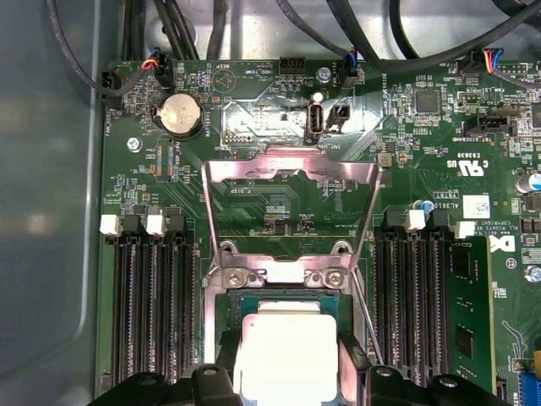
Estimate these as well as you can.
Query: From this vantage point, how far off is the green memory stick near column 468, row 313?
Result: The estimated depth of the green memory stick near column 468, row 313 from the camera is 140 millimetres.
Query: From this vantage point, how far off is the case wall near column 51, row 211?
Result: The estimated depth of the case wall near column 51, row 211 from the camera is 133 millimetres.
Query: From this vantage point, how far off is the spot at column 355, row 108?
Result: The estimated depth of the spot at column 355, row 108 from the camera is 167 millimetres.
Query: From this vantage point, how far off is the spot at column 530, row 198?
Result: The estimated depth of the spot at column 530, row 198 from the camera is 163 millimetres.
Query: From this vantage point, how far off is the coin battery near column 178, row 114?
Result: The estimated depth of the coin battery near column 178, row 114 from the camera is 162 millimetres.
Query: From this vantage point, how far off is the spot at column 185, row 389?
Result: The estimated depth of the spot at column 185, row 389 from the camera is 100 millimetres.
